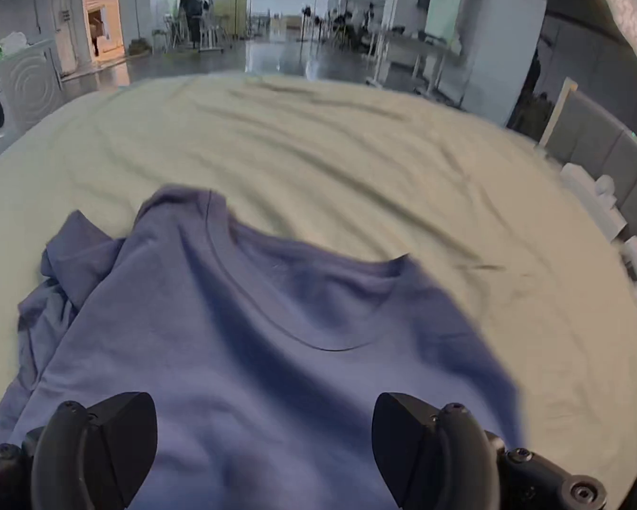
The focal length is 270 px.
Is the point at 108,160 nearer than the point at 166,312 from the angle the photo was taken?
No

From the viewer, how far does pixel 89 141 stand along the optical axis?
1.111 ft

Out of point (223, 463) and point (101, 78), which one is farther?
point (101, 78)

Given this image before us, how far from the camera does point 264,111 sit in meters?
0.453

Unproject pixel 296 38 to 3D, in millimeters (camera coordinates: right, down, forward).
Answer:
(-239, -4823, 4786)

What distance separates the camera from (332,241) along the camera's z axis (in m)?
0.248

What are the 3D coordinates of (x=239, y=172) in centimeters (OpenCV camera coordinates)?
(-9.0, -9.9, 30.1)

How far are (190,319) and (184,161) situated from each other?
23.4 cm

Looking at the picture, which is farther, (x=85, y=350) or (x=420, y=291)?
(x=420, y=291)

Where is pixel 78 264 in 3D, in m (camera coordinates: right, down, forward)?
(-0.182, 0.004, 0.150)

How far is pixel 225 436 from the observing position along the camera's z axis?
128 mm

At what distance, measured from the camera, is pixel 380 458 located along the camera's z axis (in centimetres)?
8.0

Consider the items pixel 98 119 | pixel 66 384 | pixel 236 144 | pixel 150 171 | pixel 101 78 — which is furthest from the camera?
pixel 101 78

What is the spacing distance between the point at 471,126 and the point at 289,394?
87.5cm

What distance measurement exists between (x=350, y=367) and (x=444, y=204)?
262 mm

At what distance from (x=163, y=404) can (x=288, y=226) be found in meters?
0.183

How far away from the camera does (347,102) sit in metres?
0.565

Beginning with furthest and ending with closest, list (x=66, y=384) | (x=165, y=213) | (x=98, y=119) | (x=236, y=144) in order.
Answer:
(x=98, y=119) → (x=236, y=144) → (x=165, y=213) → (x=66, y=384)

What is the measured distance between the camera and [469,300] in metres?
0.234

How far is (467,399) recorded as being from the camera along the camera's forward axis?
170mm

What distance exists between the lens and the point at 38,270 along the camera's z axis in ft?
0.542

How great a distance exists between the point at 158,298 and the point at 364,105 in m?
0.597

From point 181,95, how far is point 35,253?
50.3 cm
